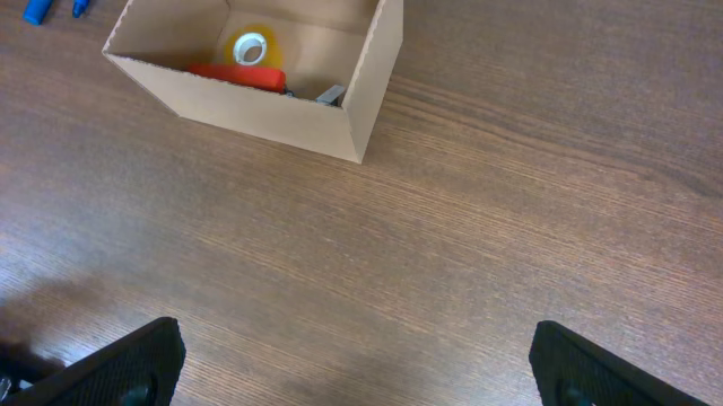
The estimated distance from the surface at (279,262) to the surface at (521,240) is 20.4 centimeters.
The estimated distance from the surface at (379,319) to the surface at (205,361) is 15.0 centimeters.
The estimated distance from the surface at (167,226) to the surface at (208,159) is 7.2 centimeters.
The range from the camera to the surface at (379,319) is 29.7 centimeters.
The z-distance from the camera to the surface at (159,259) is 33.2 centimeters.
The image puts the surface at (167,226) at a depth of 33.9 centimeters.
The surface at (205,361) sits 30.5 centimeters from the camera.
